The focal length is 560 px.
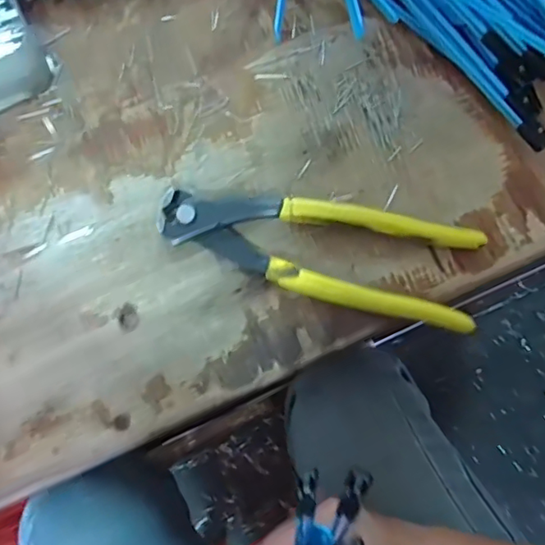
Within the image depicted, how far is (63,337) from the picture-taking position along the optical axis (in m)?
0.283

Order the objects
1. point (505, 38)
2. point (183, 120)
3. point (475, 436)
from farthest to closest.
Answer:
point (475, 436)
point (183, 120)
point (505, 38)

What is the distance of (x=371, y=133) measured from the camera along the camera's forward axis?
30.8 cm

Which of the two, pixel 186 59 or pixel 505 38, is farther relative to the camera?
pixel 186 59

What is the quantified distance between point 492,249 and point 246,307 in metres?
0.132

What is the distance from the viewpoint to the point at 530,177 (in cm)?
29.8

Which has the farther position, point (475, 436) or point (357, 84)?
point (475, 436)

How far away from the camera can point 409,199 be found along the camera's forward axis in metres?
0.300

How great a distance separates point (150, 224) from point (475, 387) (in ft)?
2.918

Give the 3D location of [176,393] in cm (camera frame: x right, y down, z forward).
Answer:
(-4.6, 5.9, 27.4)

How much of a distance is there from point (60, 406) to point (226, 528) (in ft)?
2.636

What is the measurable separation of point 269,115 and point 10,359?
185 mm

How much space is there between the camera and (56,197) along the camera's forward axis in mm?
300

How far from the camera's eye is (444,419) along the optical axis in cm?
101.1

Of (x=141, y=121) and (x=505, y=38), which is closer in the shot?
(x=505, y=38)

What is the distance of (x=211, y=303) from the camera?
11.23 inches

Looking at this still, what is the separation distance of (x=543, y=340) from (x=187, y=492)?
72.0cm

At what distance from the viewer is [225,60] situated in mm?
317

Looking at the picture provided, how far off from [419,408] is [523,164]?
0.677 feet

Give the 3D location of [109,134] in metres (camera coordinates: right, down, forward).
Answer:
(-0.088, -0.076, 0.308)

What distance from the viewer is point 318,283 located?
10.69 inches

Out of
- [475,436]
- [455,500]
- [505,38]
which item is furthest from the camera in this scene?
[475,436]

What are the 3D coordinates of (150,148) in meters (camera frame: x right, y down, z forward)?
(-0.066, -0.068, 0.306)
